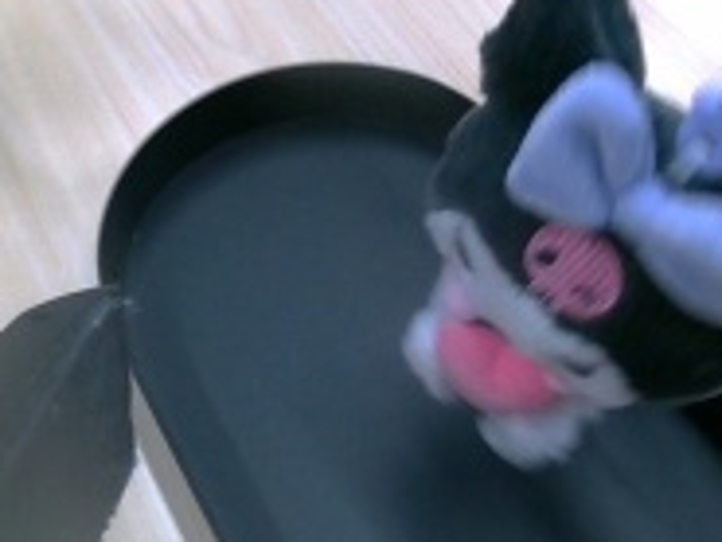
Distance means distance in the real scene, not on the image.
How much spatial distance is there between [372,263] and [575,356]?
0.119 meters

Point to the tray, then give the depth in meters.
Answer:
(314, 403), 0.271 meters

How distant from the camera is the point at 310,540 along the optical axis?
0.246 m

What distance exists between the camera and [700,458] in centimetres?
26.2

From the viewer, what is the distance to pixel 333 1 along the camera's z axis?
0.389 meters

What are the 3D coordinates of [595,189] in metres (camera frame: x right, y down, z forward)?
(0.047, -0.017, 0.172)

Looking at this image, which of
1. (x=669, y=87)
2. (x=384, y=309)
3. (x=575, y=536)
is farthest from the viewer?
(x=669, y=87)

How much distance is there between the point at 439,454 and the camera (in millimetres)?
262

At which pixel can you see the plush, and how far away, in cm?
(626,274), 17.9 cm

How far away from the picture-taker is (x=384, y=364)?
279 millimetres

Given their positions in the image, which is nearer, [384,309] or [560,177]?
[560,177]

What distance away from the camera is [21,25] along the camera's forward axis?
0.373m

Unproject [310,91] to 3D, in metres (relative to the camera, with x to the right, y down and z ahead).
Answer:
(-0.019, -0.068, 0.325)

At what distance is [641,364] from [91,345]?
0.137 meters

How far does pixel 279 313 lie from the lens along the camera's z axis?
289 mm

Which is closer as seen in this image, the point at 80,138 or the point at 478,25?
the point at 80,138

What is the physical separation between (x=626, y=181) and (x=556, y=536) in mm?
124

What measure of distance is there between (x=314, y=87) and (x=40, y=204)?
111mm

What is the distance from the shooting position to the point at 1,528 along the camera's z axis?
0.213 feet
